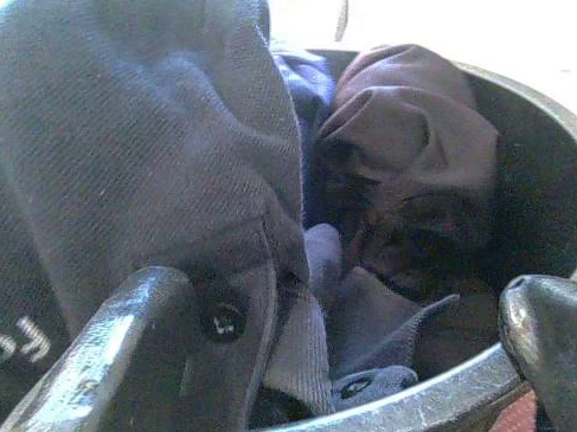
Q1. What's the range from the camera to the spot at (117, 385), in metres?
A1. approximately 0.061 metres

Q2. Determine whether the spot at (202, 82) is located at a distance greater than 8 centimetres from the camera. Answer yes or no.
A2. yes

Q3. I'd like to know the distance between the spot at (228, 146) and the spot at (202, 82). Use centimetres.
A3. approximately 1.7 centimetres

